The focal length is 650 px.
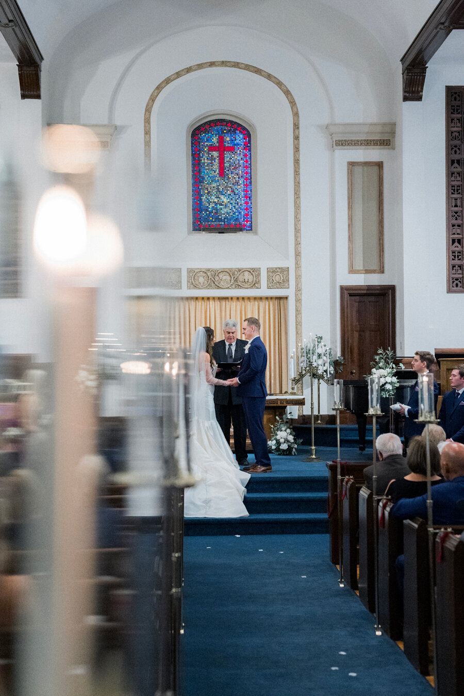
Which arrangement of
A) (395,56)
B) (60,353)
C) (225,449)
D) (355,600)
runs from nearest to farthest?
(60,353) < (355,600) < (225,449) < (395,56)

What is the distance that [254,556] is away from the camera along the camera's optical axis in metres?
5.23

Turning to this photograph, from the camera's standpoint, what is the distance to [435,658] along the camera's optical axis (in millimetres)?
2662

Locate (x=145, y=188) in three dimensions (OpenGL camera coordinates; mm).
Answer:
(-90, 167, -675)

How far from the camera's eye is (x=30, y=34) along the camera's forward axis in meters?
8.71

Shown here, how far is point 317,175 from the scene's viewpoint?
10.3m

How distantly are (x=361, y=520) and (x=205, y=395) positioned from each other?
264 cm

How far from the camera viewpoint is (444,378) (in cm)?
924

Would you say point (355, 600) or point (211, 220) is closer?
point (355, 600)

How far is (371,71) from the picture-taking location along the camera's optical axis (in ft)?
33.7

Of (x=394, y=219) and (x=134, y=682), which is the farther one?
(x=394, y=219)

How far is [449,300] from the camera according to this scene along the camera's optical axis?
9680 millimetres

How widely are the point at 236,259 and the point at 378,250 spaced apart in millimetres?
2261

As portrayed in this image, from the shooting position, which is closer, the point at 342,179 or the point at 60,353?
the point at 60,353

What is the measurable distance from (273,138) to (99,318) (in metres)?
10.7

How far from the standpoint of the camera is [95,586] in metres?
0.54

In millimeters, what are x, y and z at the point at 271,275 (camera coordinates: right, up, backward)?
(643, 1174, -10383)

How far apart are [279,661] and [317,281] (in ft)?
25.0

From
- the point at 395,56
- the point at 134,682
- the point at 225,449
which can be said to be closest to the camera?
the point at 134,682

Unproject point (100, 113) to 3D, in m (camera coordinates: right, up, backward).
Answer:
(-2.07, 3.69, -10.14)

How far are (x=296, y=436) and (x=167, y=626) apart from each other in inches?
340

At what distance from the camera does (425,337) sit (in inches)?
378

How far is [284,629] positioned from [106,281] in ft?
11.6
